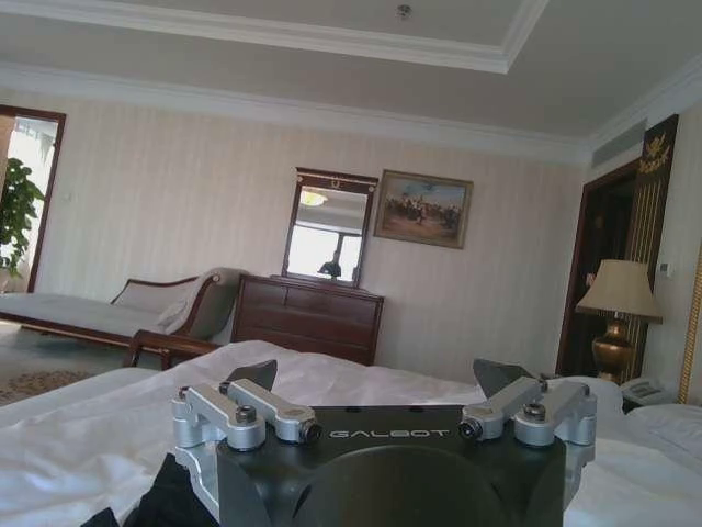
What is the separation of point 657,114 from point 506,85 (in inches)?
36.91

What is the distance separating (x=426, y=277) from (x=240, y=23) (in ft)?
7.602

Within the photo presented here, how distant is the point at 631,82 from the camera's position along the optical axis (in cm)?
265.4

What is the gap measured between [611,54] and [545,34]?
42.4 centimetres

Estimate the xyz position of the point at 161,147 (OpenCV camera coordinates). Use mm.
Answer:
(-1697, -1074, 3836)

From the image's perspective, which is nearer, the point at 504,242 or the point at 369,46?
the point at 369,46

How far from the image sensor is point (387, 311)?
367.1cm

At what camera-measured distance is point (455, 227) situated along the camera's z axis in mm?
3656

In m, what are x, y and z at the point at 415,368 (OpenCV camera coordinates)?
(0.525, 0.838, 3.634)

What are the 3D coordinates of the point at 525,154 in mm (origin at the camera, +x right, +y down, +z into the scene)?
(1464, -964, 3642)

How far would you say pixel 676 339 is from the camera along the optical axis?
7.145 ft

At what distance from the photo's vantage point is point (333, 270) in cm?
369.3

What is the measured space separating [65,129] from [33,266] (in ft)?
4.155

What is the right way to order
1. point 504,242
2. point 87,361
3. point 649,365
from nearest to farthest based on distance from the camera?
point 649,365 → point 87,361 → point 504,242

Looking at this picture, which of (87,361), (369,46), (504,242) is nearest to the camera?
(369,46)

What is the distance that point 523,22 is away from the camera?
235.3 centimetres

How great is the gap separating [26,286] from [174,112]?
7.047 ft

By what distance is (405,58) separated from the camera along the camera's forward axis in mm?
2784

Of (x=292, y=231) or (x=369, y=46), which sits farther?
(x=292, y=231)

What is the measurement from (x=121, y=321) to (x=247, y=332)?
2.982 feet

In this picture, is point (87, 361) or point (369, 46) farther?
point (87, 361)

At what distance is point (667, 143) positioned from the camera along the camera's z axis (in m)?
2.492

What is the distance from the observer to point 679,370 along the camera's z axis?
6.931 ft
